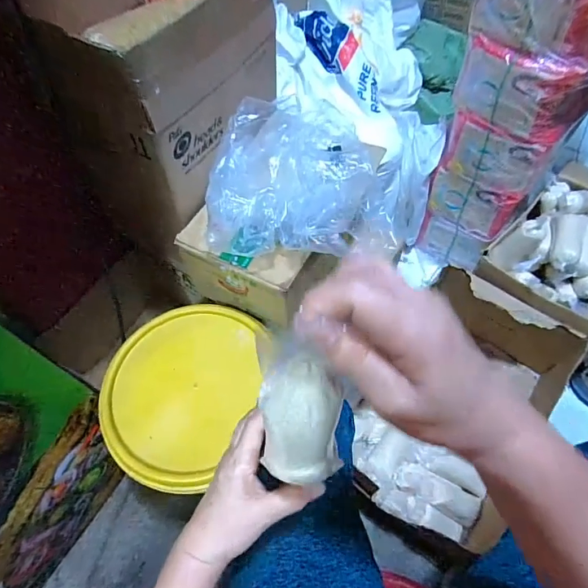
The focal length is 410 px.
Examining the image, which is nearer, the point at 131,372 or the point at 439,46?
the point at 131,372

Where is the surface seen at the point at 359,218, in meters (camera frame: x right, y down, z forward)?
(0.098, -0.113, 0.619)

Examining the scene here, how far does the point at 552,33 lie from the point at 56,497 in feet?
3.586

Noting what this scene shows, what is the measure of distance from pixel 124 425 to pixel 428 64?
117.5 centimetres

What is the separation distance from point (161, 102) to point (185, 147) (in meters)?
0.077

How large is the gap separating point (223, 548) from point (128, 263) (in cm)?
79.3

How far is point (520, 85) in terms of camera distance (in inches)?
28.38

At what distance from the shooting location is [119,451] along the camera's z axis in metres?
0.604

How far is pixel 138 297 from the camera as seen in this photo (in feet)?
3.386

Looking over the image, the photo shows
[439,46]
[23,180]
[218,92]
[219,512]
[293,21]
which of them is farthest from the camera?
[439,46]

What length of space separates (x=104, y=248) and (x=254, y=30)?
573mm

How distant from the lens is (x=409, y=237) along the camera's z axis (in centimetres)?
106.5

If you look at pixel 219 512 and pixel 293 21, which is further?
pixel 293 21

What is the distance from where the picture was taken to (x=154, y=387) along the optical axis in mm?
649

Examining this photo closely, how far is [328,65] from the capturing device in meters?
0.952

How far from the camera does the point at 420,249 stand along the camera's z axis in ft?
3.670

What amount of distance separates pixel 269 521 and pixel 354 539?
16.4 cm

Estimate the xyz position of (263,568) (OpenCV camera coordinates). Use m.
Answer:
(-0.030, 0.273, 0.409)

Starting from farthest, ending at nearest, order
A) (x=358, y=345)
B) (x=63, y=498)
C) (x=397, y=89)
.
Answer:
(x=397, y=89) > (x=63, y=498) > (x=358, y=345)

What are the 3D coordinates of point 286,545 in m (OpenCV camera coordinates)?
(-0.008, 0.258, 0.422)

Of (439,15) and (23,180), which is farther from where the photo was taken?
(439,15)

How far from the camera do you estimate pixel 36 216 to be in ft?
2.734

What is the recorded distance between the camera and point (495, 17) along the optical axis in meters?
0.703
